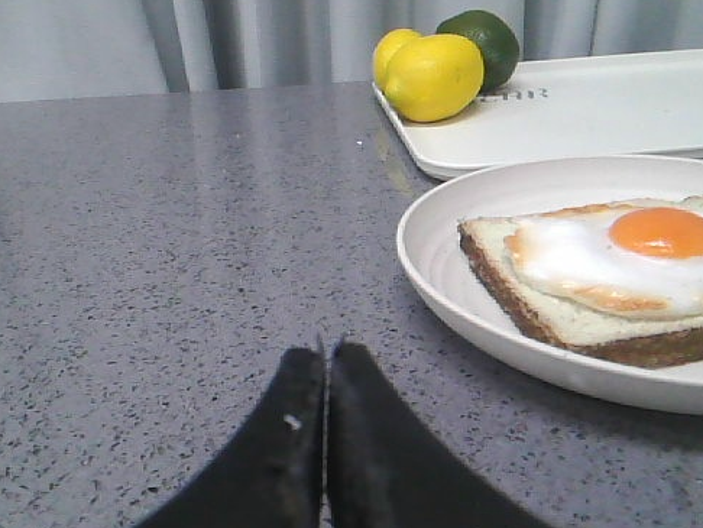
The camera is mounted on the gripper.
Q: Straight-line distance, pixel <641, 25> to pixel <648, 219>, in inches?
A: 19.9
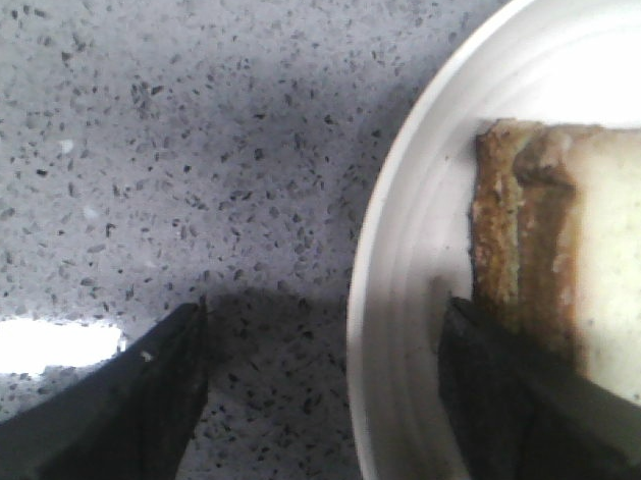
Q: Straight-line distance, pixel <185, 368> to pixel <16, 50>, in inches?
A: 3.5
